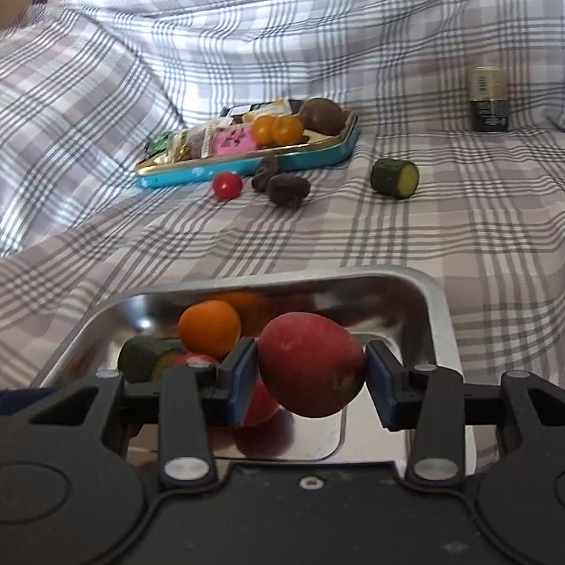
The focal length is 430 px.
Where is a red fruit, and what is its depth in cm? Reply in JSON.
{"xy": [310, 362], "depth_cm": 12.2}
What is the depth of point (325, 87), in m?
0.650
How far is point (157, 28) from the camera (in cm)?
61.9
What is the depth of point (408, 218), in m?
0.355
